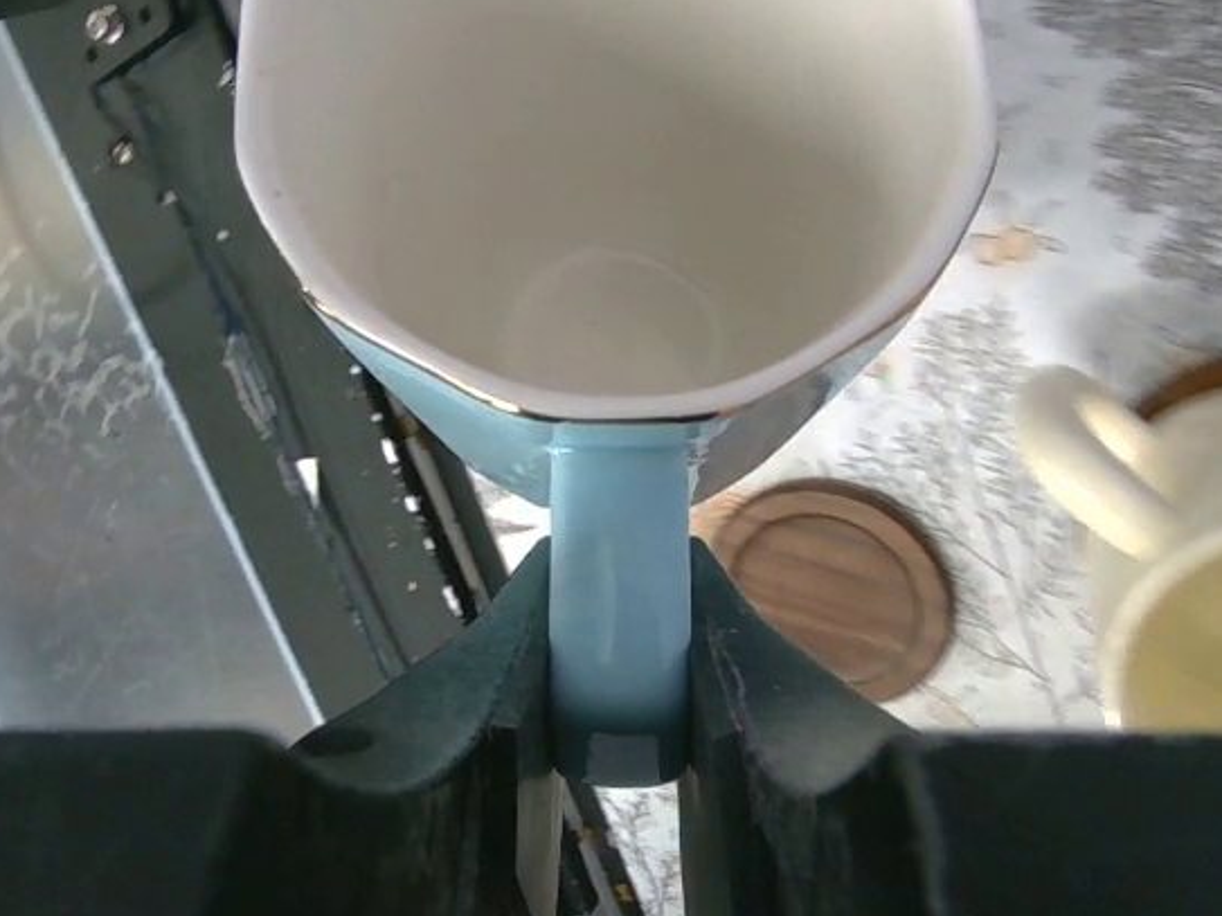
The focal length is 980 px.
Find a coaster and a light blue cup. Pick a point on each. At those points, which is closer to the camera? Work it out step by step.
Coaster: at (827, 554), depth ≈ 34.6 cm
Light blue cup: at (615, 124), depth ≈ 15.4 cm
Compare the depths: 15.4 < 34.6
Closer to the camera: light blue cup
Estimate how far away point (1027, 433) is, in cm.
23.1
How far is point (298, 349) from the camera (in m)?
0.43
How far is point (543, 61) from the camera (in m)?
0.14
